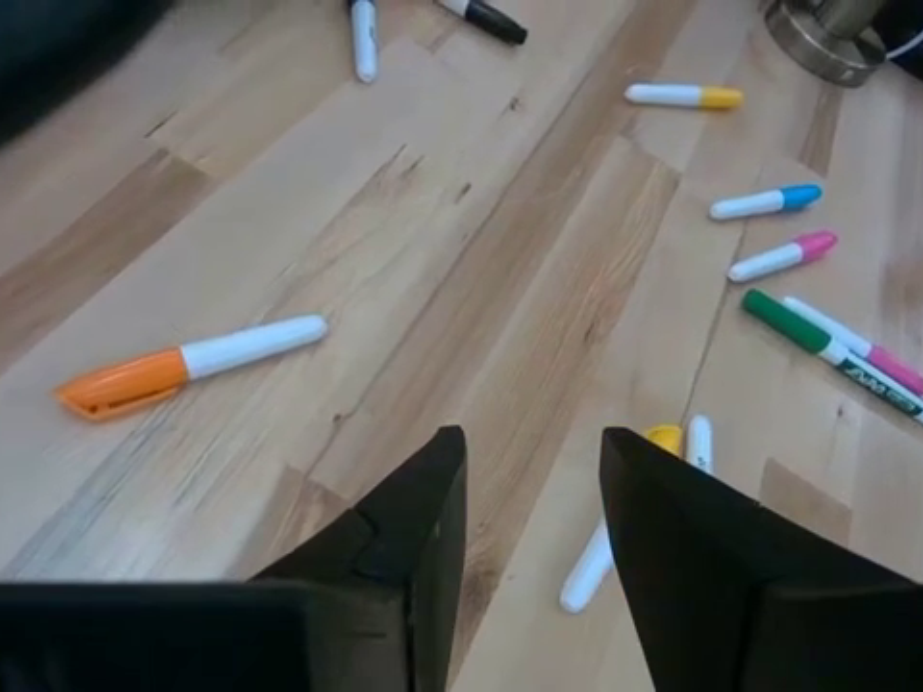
The green marker near (810, 337): move left or right to align with the gripper?
left
Does the orange marker near (122, 387) have to move farther from or closer to the camera to get to the pink-capped marker near (810, 247)?
farther
Please say which is closer to the gripper's fingertips: the pink marker near (870, 352) or the yellow marker near (652, 95).
pink marker
camera fixed. does the orange marker near (122, 387) move left or right to get centred horizontally?
right
If the gripper were moved 500 mm forward, would its fingertips stop short of the green marker near (810, 337)? Write 1 for yes and 0 for no.
0
